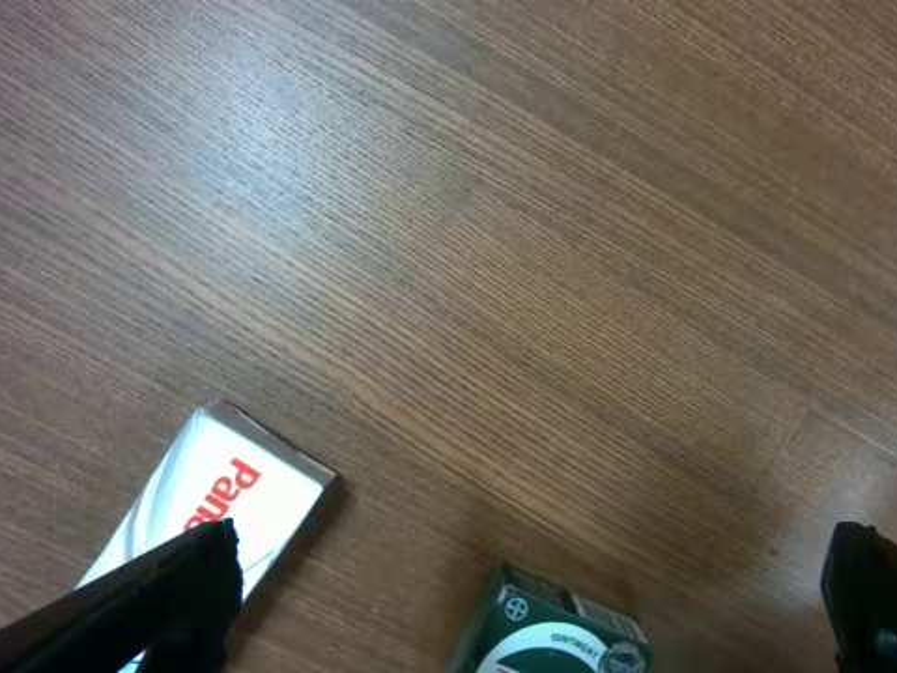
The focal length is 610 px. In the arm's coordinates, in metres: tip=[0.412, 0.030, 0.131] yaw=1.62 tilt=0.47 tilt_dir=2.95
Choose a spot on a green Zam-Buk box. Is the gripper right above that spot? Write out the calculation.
Green Zam-Buk box: at (541, 629)
Spot straight below the gripper: (489, 425)
Gap right in the picture ≈ 0.017 m
Gap up in the picture ≈ -0.068 m
Picture right, in the arm's axes = (cos(yaw), sin(yaw)) = (cos(1.62), sin(1.62)) = (-0.049, 0.999)
Picture up, in the arm's axes = (-sin(yaw), cos(yaw)) = (-0.999, -0.049)
Move = gap right * picture right + gap up * picture up = 0.017 * (-0.049, 0.999) + (-0.068) * (-0.999, -0.049) = (0.067, 0.020) m
Target = tip + move = (0.412, 0.030) + (0.067, 0.020) = (0.479, 0.050) m
Length of the move = sqrt(0.067^2 + 0.020^2) = 0.070 m
Lined up (within 0.02 m)? 0.070 >= 0.02, so no
